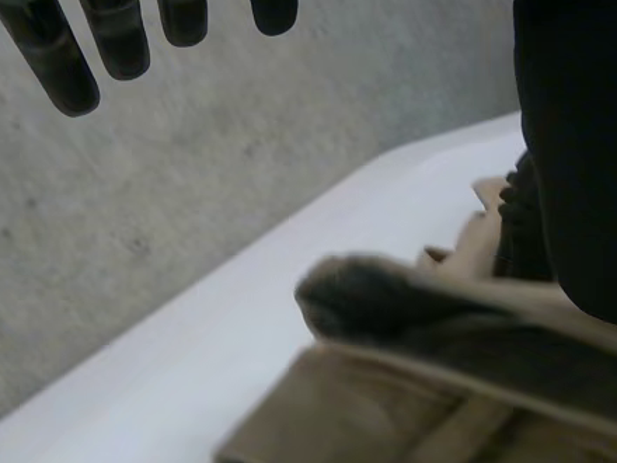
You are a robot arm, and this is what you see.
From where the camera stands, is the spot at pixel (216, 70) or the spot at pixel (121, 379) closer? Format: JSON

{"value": "spot at pixel (121, 379)"}

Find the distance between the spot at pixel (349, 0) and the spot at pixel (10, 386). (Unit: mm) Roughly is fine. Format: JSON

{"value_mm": 729}

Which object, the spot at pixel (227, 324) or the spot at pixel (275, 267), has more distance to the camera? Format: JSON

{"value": "spot at pixel (275, 267)"}

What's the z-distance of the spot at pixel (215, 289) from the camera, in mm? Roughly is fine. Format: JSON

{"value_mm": 591}

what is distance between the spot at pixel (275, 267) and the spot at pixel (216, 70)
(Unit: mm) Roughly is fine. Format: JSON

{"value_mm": 294}

